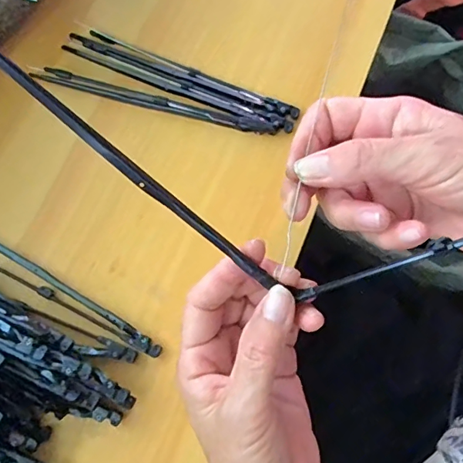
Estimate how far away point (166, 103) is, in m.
0.338
